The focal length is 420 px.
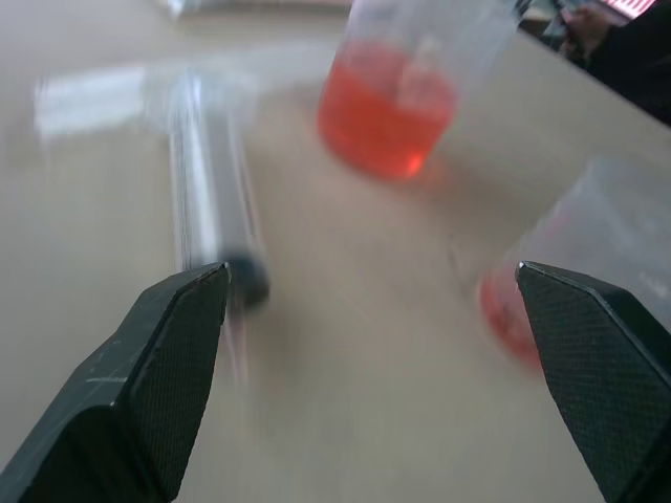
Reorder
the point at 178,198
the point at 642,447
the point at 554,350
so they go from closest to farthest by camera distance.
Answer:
the point at 642,447
the point at 554,350
the point at 178,198

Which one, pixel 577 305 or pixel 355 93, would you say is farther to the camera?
pixel 355 93

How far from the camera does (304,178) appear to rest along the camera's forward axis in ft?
0.794

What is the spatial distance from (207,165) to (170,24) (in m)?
0.172

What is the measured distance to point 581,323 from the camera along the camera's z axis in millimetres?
77

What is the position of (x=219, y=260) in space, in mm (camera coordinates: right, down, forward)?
(-44, 2, 157)

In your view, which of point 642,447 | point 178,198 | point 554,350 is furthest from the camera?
point 178,198

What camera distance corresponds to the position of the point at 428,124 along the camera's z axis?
23.9 cm

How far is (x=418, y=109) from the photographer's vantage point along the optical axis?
0.752 feet

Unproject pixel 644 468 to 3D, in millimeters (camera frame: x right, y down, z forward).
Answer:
(47, 33, 62)

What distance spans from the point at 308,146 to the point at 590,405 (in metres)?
0.223

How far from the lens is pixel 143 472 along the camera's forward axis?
2.36 inches

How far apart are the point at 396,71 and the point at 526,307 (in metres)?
0.164

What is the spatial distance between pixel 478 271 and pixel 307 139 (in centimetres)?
13.5

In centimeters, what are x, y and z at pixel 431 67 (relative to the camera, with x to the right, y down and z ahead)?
(5.0, -9.8, 21.4)

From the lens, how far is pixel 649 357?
61mm

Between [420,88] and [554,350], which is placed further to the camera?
[420,88]

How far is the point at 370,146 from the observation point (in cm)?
24.6

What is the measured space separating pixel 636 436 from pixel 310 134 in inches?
9.65

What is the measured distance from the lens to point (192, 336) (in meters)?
0.075

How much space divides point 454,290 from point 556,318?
0.136 metres

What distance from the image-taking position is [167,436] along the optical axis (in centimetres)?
6.5

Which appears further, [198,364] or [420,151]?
[420,151]
